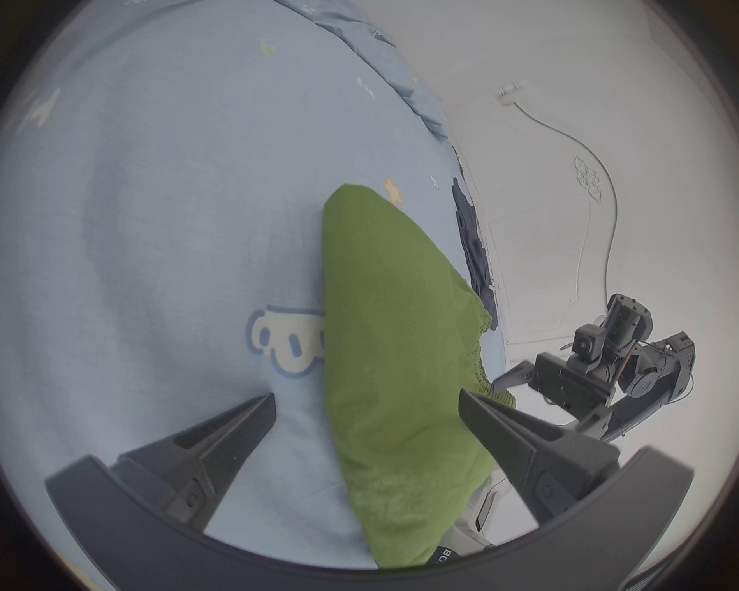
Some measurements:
A string stretched from the spot at pixel (268, 382) to the spot at pixel (293, 408) would measure 1.9 centimetres.
A string stretched from the spot at pixel (523, 331) to the spot at pixel (481, 179) would measure 72.1 centimetres.
A string stretched from the spot at pixel (207, 178) to the spot at pixel (310, 158) would measure 8.1 centimetres.
The distance between the camera and the spot at pixel (310, 158) comes out to 13.2 centimetres.
